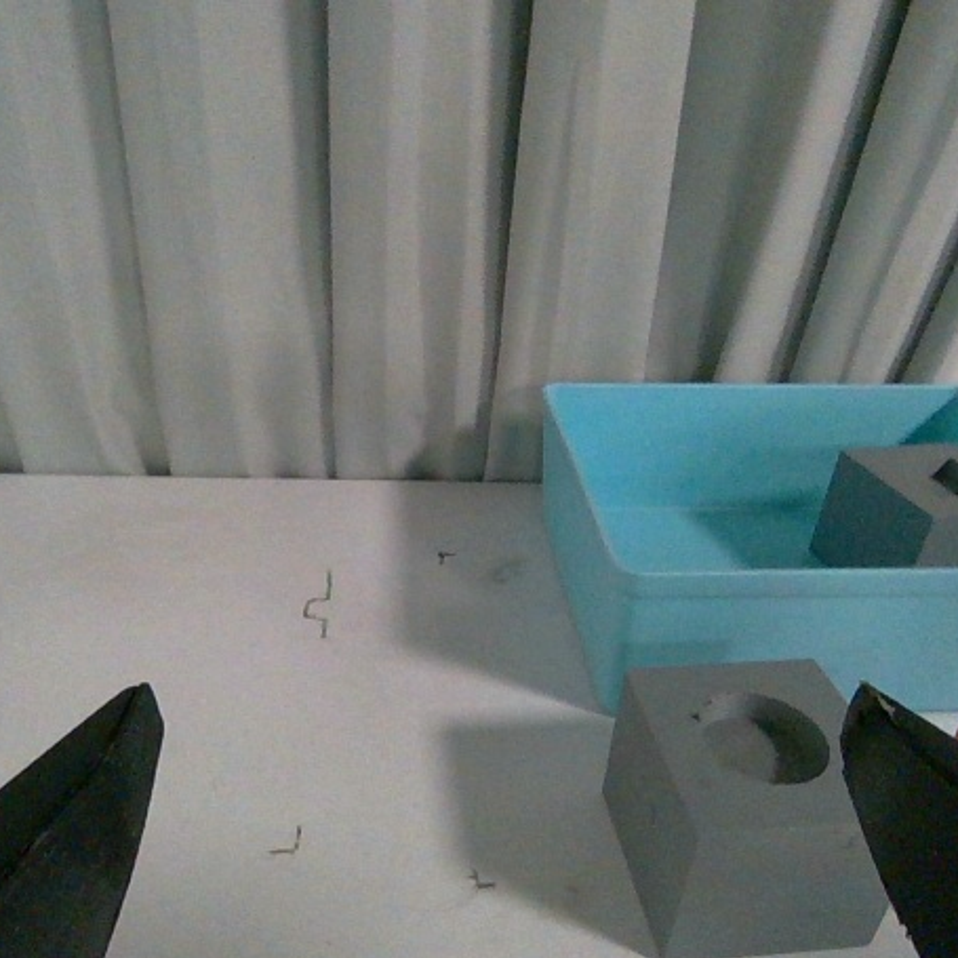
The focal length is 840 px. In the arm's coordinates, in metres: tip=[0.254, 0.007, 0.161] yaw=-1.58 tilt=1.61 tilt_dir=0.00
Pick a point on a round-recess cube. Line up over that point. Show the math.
Round-recess cube: pixel (746, 832)
Going straight down, the gripper lands: below the picture
Error right in the picture ≈ 0.118 m
Error up in the picture ≈ 0.132 m
Picture right, in the arm's axes = (cos(yaw), sin(yaw)) = (cos(-1.58), sin(-1.58)) = (-0.009, -1.000)
Picture up, in the arm's axes = (-sin(yaw), cos(yaw)) = (1.000, -0.009)
Move = error right * picture right + error up * picture up = 0.118 * (-0.009, -1.000) + 0.132 * (1.000, -0.009) = (0.131, -0.119) m
Target = tip + move = (0.254, 0.007) + (0.131, -0.119) = (0.385, -0.112) m
Distance to move = sqrt(0.131^2 + (-0.119)^2) = 0.177 m
Lined up already (within 0.02 m)? 0.177 >= 0.02, so no
